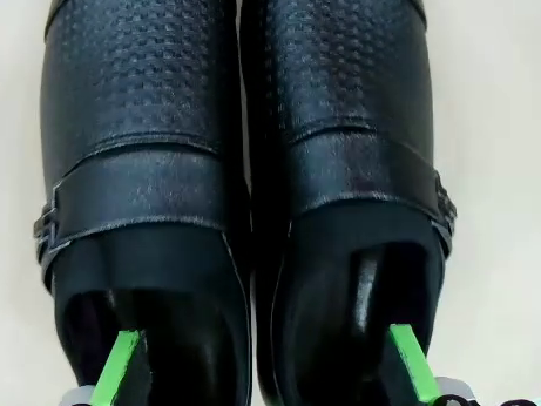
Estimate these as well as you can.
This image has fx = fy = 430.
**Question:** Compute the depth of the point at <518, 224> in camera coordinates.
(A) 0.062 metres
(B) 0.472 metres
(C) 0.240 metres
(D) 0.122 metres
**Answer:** (C)

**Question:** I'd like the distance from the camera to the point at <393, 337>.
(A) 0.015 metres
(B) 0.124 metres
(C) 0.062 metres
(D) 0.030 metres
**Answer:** (B)

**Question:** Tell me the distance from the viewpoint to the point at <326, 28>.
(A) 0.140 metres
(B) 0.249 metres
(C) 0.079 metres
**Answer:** (A)

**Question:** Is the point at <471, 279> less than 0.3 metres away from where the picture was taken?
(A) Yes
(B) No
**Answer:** (A)

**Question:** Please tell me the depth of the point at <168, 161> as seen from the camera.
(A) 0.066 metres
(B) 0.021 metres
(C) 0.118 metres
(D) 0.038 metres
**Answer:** (C)

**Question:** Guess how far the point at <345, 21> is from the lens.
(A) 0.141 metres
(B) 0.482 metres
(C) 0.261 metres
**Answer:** (A)

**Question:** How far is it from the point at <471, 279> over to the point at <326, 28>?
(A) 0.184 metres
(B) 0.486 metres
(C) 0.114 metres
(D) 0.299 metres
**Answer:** (A)

